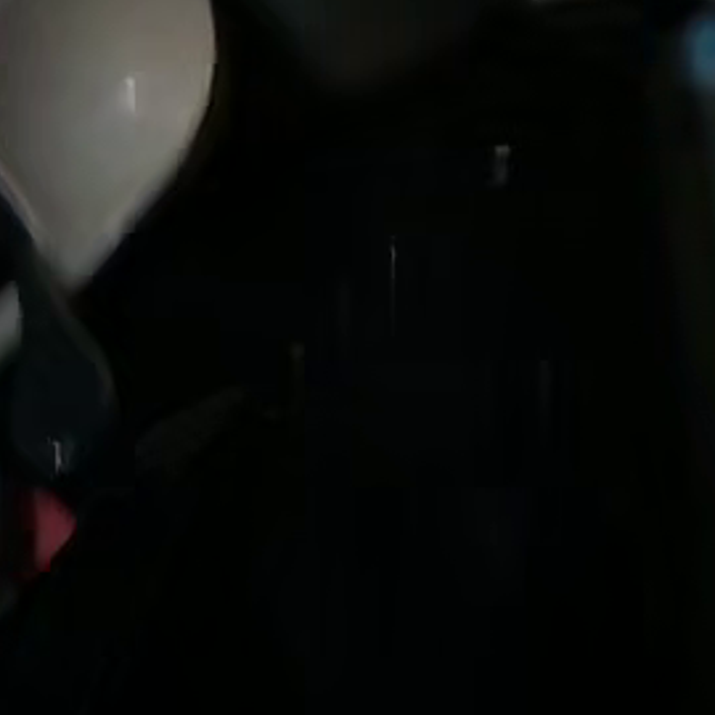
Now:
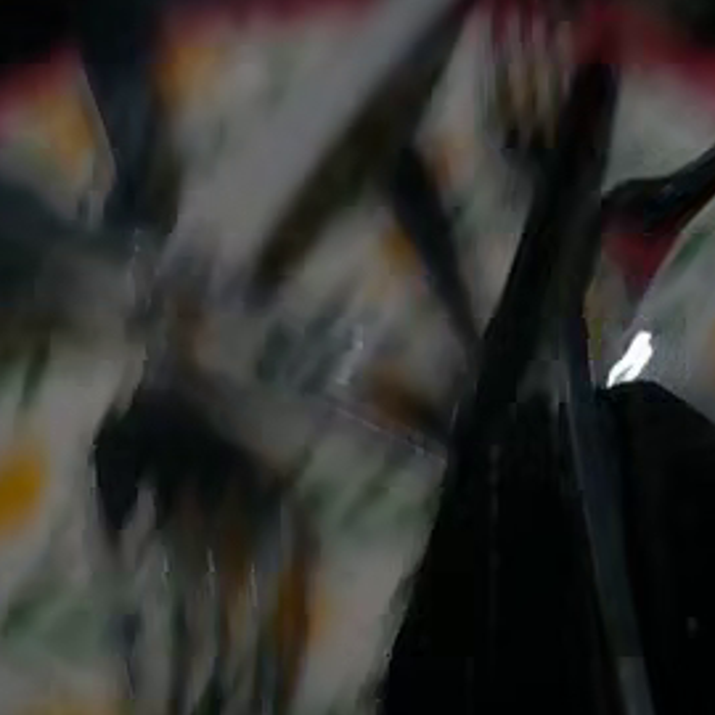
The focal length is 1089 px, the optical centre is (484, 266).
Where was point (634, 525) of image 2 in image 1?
on the gripper
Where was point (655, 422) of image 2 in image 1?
on the gripper
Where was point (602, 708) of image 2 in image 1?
on the gripper
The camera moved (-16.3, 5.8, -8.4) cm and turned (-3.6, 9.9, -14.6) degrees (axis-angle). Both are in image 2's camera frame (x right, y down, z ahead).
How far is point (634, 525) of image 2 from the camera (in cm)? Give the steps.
In image 1: it moves with the camera, so can't triangulate
Depth ≈ 8.1 cm
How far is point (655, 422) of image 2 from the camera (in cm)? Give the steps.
In image 1: it moves with the camera, so can't triangulate
Depth ≈ 9.3 cm
